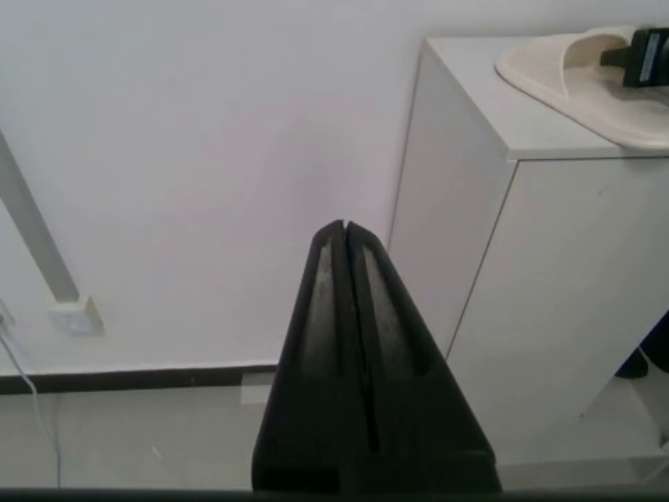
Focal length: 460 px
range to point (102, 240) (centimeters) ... 80.0
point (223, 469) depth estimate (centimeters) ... 100.9
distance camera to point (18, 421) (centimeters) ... 104.5
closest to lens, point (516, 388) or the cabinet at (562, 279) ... cabinet at (562, 279)
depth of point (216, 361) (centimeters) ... 108.2
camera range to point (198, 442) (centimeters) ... 104.2
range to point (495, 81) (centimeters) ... 50.3
